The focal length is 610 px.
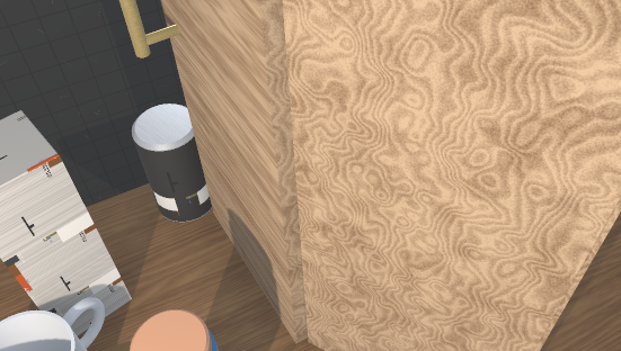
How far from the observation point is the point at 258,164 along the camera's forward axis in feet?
1.372

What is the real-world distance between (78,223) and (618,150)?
40.8cm

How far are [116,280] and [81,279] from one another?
0.040 m

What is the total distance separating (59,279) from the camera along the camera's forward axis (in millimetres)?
524

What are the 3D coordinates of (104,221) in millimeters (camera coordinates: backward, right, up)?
(-677, -229, -51)

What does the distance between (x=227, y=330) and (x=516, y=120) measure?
398 mm

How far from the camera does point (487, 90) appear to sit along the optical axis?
268 mm

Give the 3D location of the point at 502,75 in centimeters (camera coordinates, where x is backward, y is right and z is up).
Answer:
(-25.9, 8.2, 4.3)

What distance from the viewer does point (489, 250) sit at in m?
0.342

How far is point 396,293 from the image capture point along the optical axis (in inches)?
16.85

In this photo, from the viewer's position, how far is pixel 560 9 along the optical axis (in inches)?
8.89

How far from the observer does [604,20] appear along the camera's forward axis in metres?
0.220

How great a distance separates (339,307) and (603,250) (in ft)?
1.040

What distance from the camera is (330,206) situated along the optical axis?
0.396m
